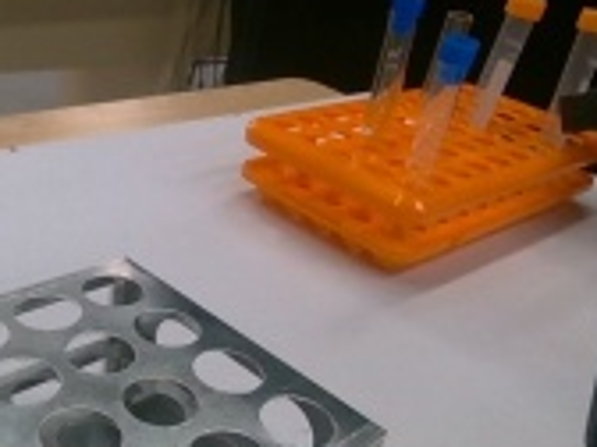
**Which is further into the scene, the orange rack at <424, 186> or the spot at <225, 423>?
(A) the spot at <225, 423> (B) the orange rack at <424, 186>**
(B) the orange rack at <424, 186>

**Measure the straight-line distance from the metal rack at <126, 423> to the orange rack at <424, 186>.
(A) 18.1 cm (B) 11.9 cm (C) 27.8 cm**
(C) 27.8 cm

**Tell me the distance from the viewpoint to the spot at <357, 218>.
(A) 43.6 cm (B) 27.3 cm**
(A) 43.6 cm

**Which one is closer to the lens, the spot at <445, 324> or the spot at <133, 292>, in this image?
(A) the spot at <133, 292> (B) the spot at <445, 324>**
(A) the spot at <133, 292>

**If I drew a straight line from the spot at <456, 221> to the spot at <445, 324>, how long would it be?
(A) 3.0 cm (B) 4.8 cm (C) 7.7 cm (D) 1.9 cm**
(C) 7.7 cm

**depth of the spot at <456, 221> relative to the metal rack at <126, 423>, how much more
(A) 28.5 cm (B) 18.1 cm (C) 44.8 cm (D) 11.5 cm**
(A) 28.5 cm

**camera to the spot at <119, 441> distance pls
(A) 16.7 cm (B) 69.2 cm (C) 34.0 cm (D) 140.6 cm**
(A) 16.7 cm

